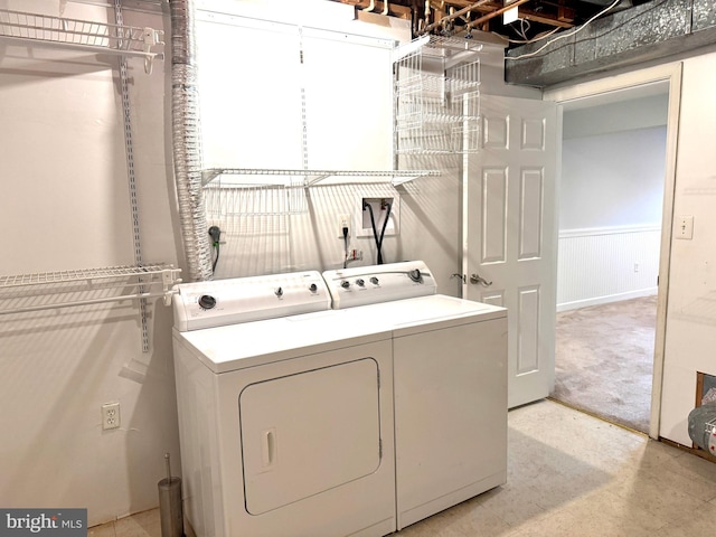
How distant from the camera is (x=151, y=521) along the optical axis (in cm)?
216

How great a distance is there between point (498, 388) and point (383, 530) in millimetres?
786

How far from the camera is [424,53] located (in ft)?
8.90

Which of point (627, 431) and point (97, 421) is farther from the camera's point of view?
point (627, 431)

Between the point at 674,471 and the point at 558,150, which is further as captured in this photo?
the point at 558,150

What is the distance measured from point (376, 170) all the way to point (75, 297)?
1554 mm

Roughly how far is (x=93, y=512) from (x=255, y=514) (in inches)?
35.9

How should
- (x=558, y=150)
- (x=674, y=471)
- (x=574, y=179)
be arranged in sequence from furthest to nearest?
(x=574, y=179), (x=558, y=150), (x=674, y=471)

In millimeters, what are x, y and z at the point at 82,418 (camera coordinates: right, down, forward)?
(-1154, 630, 2064)

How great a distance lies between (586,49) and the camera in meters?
2.59

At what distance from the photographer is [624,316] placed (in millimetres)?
5559

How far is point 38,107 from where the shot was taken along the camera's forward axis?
1905 mm

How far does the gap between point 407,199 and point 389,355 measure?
3.80 feet

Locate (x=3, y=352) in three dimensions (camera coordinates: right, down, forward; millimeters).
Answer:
(-1373, 328, 1914)

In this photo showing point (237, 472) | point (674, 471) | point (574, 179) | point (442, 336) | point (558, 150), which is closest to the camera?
point (237, 472)

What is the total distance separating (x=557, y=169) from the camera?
3.23 metres

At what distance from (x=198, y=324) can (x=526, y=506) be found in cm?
164

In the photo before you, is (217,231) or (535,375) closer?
(217,231)

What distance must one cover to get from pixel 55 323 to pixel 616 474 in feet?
8.72

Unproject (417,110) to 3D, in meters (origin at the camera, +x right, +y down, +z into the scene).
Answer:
(0.34, -0.89, 2.77)

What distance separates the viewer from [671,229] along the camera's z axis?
2592 millimetres

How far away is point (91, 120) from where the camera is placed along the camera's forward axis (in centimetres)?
200

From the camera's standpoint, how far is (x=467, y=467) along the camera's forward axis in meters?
2.20
